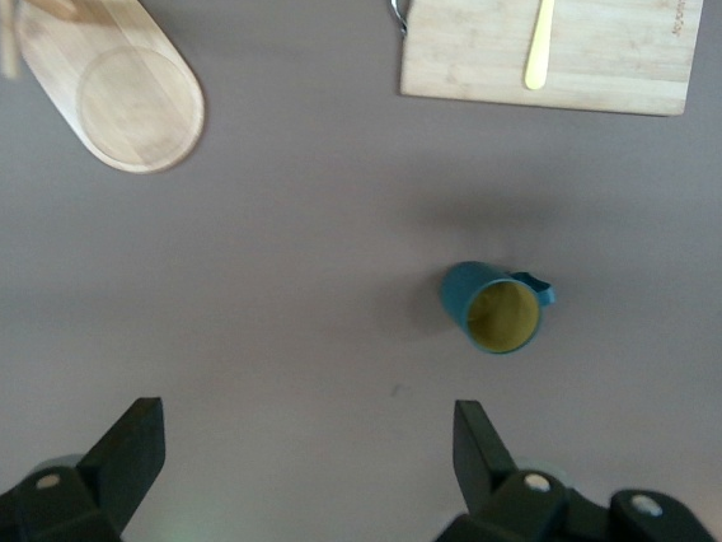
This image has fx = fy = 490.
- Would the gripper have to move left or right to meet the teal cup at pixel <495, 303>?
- right
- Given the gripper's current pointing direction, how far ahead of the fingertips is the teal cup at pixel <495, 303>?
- 40.5 centimetres
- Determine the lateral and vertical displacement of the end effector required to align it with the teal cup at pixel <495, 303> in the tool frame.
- 19.0 centimetres right, 4.5 centimetres down
